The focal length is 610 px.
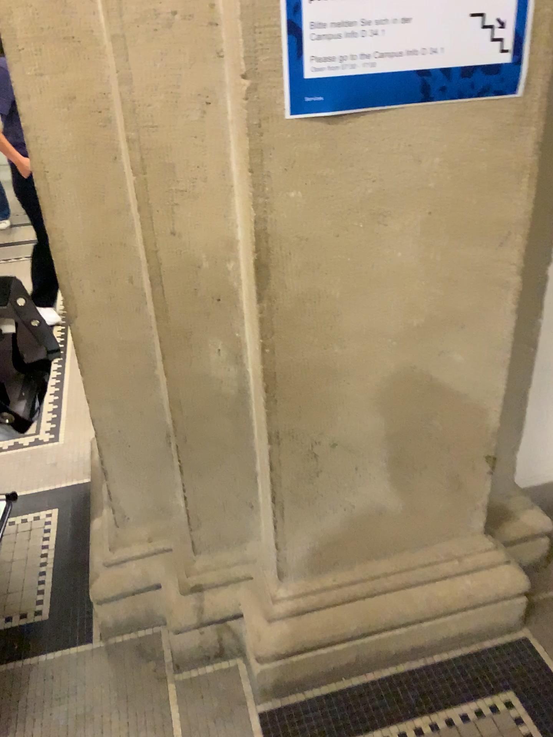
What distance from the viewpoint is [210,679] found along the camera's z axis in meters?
1.54

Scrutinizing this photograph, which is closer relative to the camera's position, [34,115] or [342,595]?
[34,115]

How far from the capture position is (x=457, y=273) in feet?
3.89

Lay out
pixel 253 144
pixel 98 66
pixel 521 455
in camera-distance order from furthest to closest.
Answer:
pixel 521 455, pixel 98 66, pixel 253 144

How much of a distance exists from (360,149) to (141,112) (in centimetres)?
38

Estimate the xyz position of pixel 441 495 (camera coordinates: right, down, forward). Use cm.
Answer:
(39, 31, 146)

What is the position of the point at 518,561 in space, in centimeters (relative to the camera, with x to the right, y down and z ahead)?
(69, 56, 175)

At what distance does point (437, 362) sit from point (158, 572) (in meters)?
0.92

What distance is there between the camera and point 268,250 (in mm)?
1070

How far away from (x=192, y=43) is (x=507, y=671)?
61.3 inches

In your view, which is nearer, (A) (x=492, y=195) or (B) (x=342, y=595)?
(A) (x=492, y=195)

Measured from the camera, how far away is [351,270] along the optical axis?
113cm

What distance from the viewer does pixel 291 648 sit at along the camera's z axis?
144 cm

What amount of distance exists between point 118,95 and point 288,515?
903 millimetres

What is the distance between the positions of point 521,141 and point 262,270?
1.70 ft

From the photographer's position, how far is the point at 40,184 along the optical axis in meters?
1.20

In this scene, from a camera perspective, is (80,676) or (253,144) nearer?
(253,144)

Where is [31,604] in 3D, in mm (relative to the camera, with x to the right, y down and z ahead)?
(-713, 691, 1778)

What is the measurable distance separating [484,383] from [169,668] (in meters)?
1.06

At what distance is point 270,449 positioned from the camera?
4.14 feet

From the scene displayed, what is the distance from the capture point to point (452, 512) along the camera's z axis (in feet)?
4.92

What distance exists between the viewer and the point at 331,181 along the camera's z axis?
104 centimetres

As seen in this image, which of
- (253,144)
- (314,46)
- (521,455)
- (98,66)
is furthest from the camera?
(521,455)
